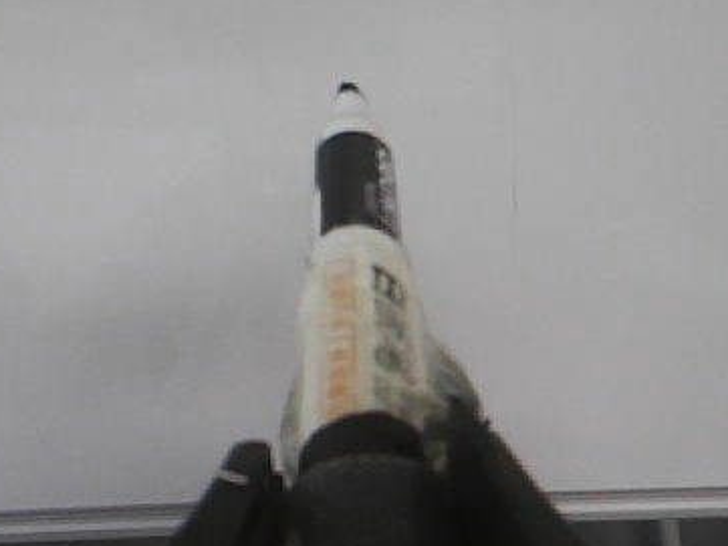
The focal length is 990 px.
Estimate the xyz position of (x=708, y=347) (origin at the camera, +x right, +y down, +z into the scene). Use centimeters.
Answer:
(12.5, 2.7, 36.3)

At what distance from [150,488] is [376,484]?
319mm

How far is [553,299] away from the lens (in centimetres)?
34.4

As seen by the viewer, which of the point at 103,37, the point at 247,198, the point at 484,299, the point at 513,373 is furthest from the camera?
the point at 513,373

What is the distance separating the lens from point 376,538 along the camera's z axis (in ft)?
0.290

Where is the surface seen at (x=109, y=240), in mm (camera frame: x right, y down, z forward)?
(-81, -10, 317)

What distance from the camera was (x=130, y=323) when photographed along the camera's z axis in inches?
13.39

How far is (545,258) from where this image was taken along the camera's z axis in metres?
0.332

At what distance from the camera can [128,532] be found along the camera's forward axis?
0.410 m

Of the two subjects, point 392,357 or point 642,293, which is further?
point 642,293

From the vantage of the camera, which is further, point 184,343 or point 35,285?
point 184,343

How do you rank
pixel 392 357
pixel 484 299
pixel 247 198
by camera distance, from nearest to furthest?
pixel 392 357 → pixel 247 198 → pixel 484 299

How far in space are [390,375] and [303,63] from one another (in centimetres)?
18.6

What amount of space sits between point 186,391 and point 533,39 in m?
0.178

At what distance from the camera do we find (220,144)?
297mm

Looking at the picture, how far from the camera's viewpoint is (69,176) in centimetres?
30.1

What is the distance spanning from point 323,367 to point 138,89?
0.634ft

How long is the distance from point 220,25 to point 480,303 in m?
0.133

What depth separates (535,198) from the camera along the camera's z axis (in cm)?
31.6

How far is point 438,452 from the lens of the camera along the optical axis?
10.9 centimetres

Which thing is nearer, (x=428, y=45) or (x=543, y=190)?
(x=428, y=45)

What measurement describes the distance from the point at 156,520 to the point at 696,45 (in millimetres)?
273

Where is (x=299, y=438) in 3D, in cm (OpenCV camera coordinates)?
(-0.7, 1.8, 10.9)
